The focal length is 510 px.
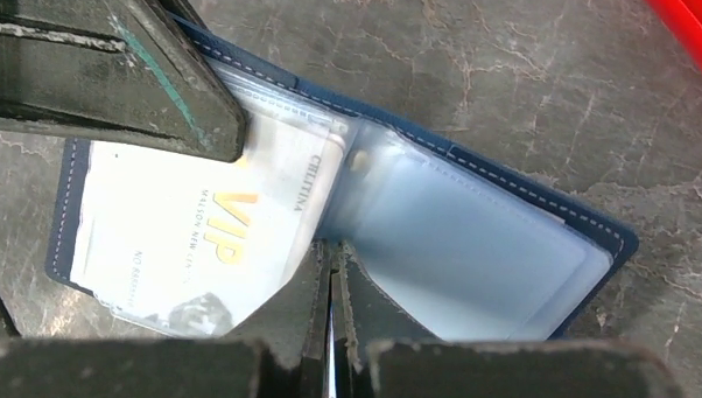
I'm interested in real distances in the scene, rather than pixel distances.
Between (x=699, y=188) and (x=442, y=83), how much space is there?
0.313 ft

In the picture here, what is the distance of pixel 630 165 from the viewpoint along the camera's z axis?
0.555ft

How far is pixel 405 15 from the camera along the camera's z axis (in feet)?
0.71

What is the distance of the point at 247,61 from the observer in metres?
0.13

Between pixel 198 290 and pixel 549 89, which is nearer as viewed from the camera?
pixel 198 290

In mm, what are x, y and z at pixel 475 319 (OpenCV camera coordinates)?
(34, 33, 139)

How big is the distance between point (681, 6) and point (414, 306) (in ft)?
0.37

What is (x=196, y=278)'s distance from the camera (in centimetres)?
14.9

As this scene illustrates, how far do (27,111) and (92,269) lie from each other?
0.177ft

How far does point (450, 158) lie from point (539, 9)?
0.312ft

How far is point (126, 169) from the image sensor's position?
0.14 m

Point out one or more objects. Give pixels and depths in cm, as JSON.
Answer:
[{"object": "pale credit card", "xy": [195, 227], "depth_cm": 14.4}]

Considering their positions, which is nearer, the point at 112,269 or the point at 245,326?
the point at 245,326

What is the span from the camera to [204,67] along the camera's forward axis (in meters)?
0.12

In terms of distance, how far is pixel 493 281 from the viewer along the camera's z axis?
0.14 meters

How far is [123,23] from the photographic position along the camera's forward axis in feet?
0.38

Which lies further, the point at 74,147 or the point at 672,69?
the point at 672,69

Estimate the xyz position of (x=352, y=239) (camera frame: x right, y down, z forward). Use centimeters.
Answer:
(0.0, 1.2, 14.6)
